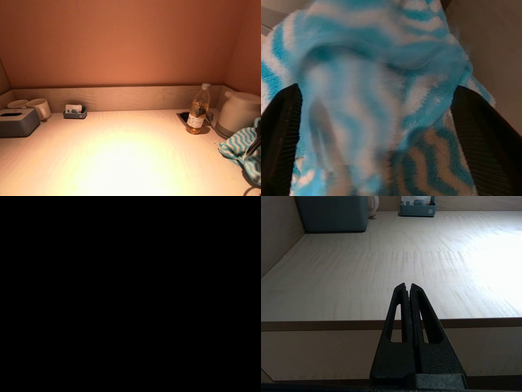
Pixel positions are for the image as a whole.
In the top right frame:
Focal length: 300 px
Question: How far away from the viewer does point 287,39 sit?
1. 22.7 centimetres 2. 15.0 centimetres 3. 9.9 centimetres
Answer: 2.

Question: How far is point 346,3 from where the picture was taken?
1. 10.1 centimetres 2. 23.7 centimetres 3. 15.5 centimetres
Answer: 3.

Question: How far does point 346,3 sit from point 325,93?
1. 2.4 centimetres 2. 9.7 centimetres 3. 19.4 centimetres 4. 4.8 centimetres
Answer: 4.

Question: From point 315,132, how far is point 287,39?
1. 10.1 centimetres 2. 5.0 centimetres
Answer: 2.

Question: Please estimate how far point 357,96 lies from point 331,107. In centimetres, please.
Answer: 1.5 centimetres

Question: What's the range from the camera to point 325,93?
1. 7.7 centimetres 2. 4.0 centimetres 3. 2.1 centimetres 4. 14.9 centimetres
Answer: 4.

Question: Distance of point 315,132 from the lens?
1. 2.6 centimetres 2. 15.0 centimetres 3. 8.4 centimetres 4. 4.7 centimetres
Answer: 2.

Question: How much distance separates the camera from point 357,96?
1. 30.9 centimetres 2. 15.1 centimetres 3. 7.4 centimetres 4. 3.6 centimetres
Answer: 2.

